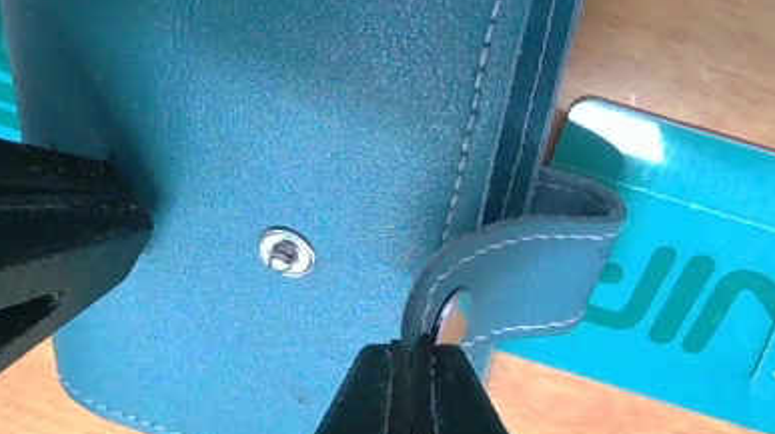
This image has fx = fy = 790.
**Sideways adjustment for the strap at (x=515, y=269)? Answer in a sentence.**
The side offset from the fingertips to the strap at (x=515, y=269) works out to 0.5 inches to the right.

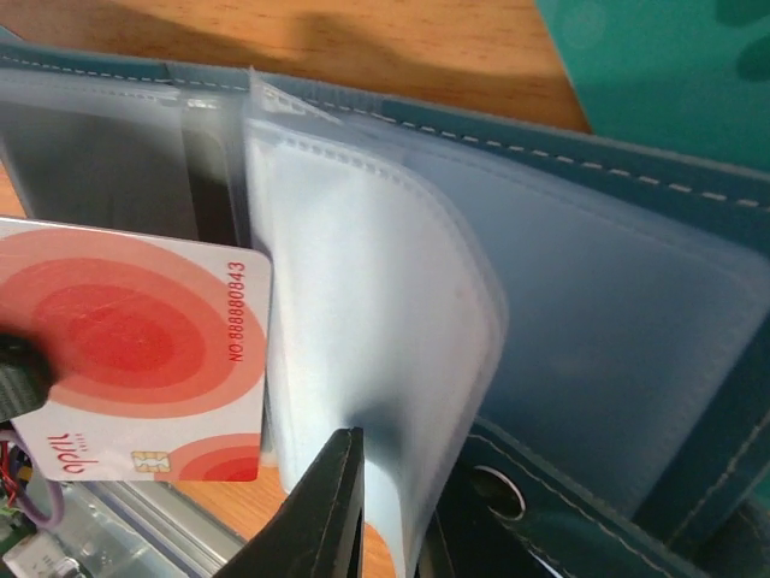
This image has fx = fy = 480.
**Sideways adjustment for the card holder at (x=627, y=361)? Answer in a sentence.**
The side offset from the fingertips to the card holder at (x=627, y=361) works out to 1.3 inches to the right.

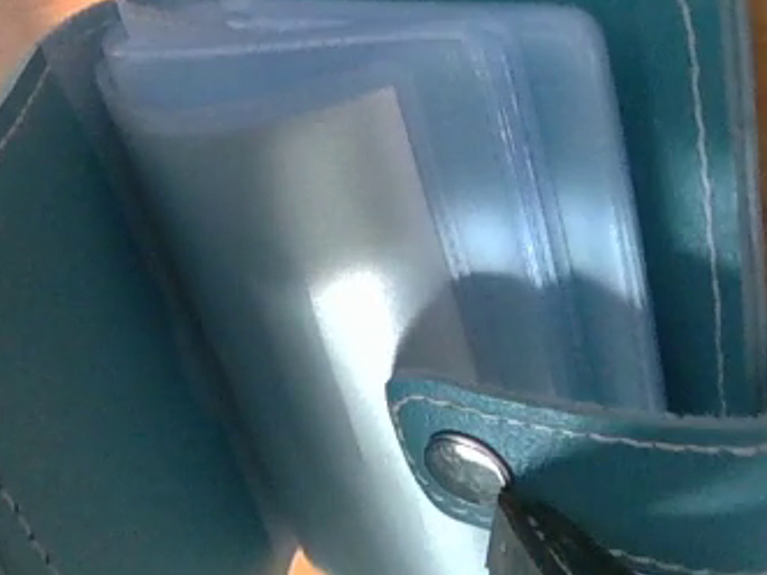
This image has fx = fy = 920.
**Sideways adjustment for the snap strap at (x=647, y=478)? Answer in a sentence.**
The side offset from the fingertips to the snap strap at (x=647, y=478) works out to 1.3 inches to the right.

